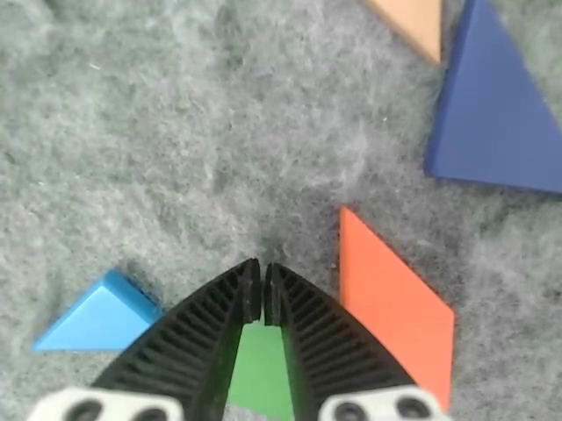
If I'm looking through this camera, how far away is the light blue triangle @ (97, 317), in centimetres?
12.1 cm
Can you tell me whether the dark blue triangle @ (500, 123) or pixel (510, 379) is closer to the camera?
the dark blue triangle @ (500, 123)
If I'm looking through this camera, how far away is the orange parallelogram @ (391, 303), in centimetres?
11.9 cm
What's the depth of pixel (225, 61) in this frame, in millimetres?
110 mm
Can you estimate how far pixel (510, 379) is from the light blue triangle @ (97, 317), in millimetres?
137 mm
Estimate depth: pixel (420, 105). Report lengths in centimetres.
11.3 cm
